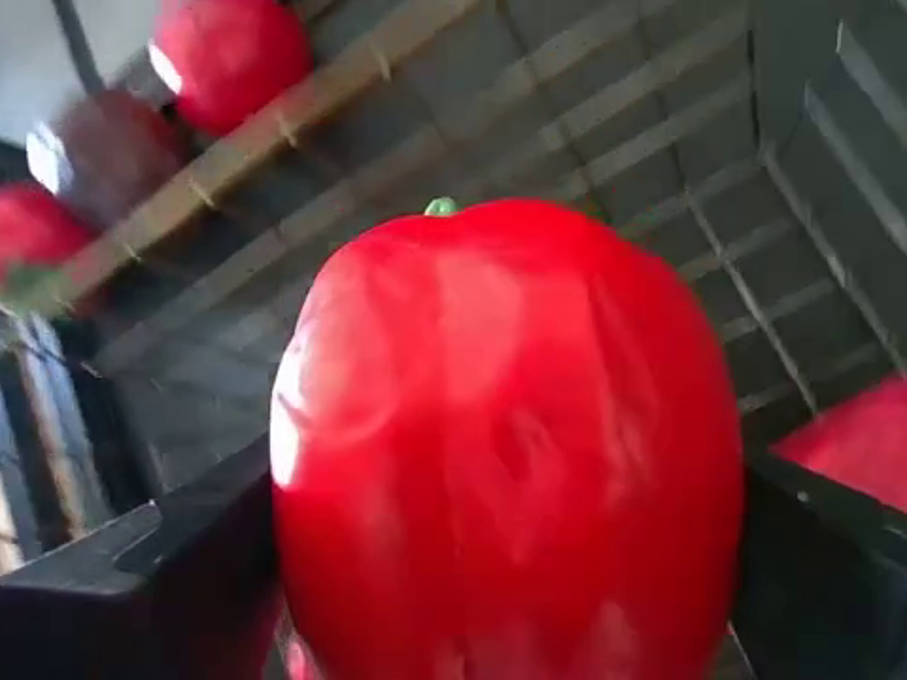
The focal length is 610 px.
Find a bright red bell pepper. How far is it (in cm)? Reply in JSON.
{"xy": [501, 444], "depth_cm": 7.0}
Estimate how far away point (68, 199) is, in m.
0.272
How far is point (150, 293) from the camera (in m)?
0.333
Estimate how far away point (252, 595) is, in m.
0.080
